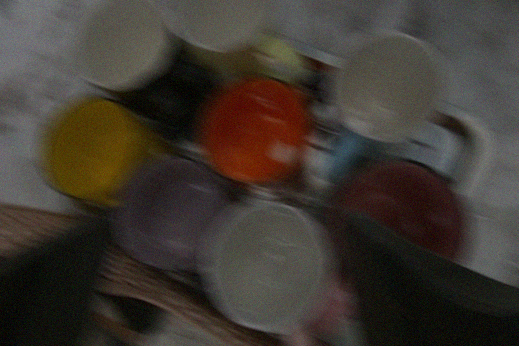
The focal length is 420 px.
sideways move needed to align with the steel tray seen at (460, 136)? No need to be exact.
Probably 21 centimetres right.
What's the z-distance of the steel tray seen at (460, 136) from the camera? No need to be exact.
Depth: 38 centimetres.
